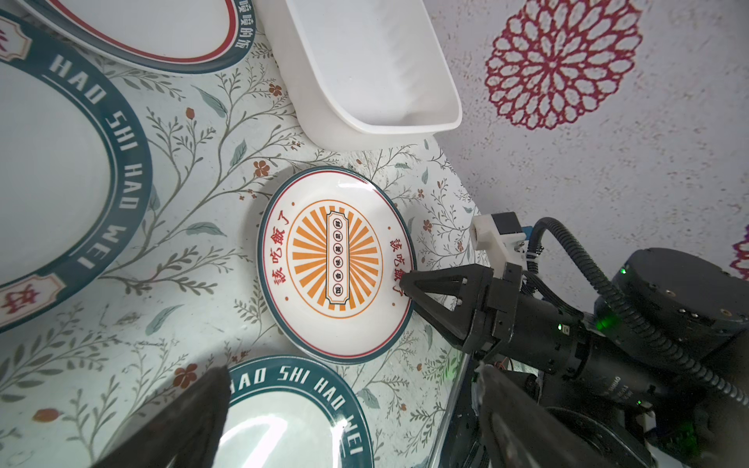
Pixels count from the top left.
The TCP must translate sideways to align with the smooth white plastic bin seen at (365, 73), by 0.012 meters right.
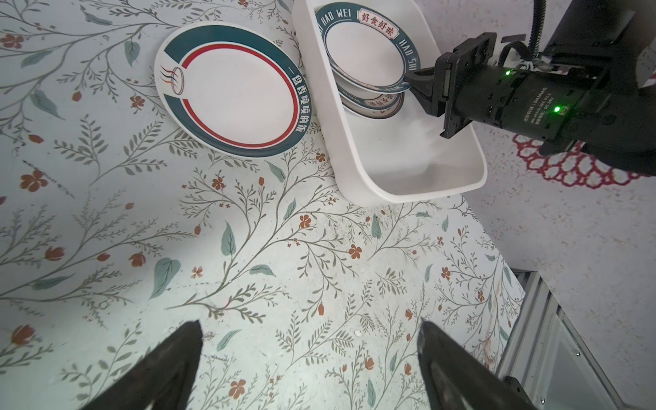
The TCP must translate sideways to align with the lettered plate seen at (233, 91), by 0.097 meters left.
